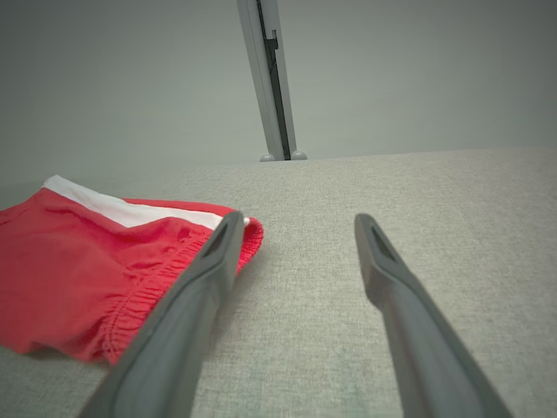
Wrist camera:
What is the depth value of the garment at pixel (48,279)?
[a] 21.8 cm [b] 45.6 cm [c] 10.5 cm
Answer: a
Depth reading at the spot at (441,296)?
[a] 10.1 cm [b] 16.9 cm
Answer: b
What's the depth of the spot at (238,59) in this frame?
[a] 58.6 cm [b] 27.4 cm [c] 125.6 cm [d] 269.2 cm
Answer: a
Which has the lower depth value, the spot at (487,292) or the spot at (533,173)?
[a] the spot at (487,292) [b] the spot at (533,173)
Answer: a
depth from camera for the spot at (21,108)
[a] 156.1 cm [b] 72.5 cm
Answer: b
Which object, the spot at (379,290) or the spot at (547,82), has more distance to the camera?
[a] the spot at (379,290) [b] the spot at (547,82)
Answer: b
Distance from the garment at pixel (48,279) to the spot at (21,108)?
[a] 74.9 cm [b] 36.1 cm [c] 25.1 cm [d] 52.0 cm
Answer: a
